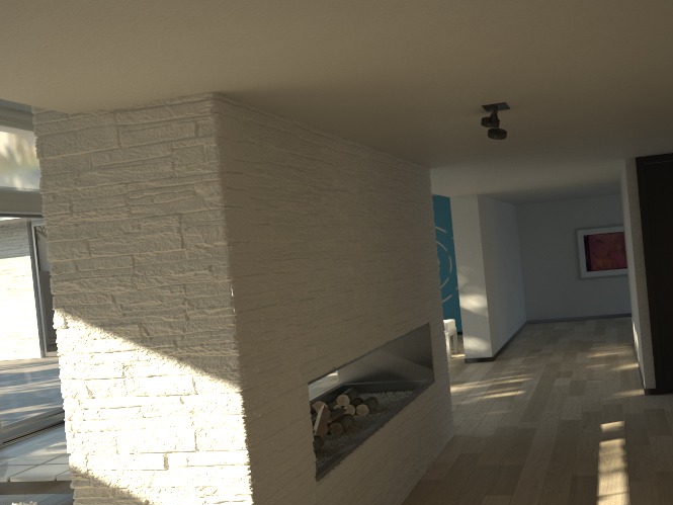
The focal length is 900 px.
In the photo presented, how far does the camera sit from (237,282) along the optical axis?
3.02 m

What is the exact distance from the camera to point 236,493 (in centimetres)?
298

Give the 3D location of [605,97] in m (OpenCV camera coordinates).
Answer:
(1.18, -0.68, 3.94)

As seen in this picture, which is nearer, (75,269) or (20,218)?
(75,269)

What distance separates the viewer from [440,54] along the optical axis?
2.74m

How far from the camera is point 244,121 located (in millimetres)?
3233

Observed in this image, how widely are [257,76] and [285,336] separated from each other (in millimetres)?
1056

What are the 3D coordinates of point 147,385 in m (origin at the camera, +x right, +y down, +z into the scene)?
(-0.65, 0.46, 3.07)

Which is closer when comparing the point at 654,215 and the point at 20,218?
the point at 654,215

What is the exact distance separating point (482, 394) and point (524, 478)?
3.07 meters

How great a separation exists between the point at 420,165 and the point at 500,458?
2.04 meters

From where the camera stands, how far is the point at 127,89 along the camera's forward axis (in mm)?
2815

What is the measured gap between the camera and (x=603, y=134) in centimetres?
538

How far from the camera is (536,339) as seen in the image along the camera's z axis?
1227 cm

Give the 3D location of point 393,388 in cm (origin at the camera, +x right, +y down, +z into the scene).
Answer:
(39, 93, 611)

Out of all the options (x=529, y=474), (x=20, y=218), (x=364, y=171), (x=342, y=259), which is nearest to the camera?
(x=342, y=259)

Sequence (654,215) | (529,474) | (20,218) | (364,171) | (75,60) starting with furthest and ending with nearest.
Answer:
(20,218) > (654,215) > (529,474) > (364,171) > (75,60)

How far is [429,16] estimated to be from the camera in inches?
90.3

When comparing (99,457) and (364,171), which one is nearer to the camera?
(99,457)

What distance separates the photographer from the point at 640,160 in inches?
288

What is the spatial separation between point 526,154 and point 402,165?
1.05 m

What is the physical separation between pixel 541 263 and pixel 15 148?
29.4ft

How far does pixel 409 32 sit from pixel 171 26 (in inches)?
25.9
